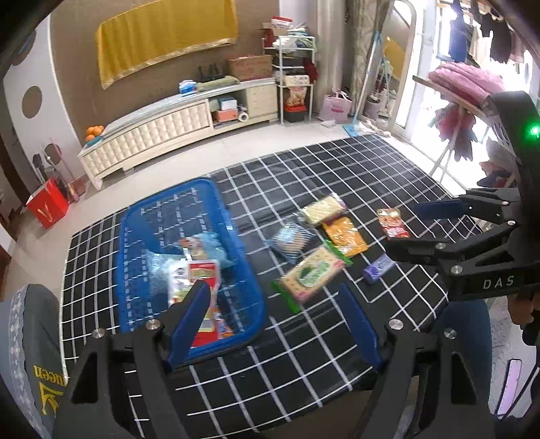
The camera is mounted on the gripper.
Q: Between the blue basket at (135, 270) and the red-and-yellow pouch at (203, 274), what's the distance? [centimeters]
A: 10.9
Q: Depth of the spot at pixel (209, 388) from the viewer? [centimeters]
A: 22.9
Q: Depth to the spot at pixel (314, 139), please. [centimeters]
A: 150.3
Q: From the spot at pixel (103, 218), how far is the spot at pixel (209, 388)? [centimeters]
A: 53.8
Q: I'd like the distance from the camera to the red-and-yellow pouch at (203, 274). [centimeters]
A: 30.5
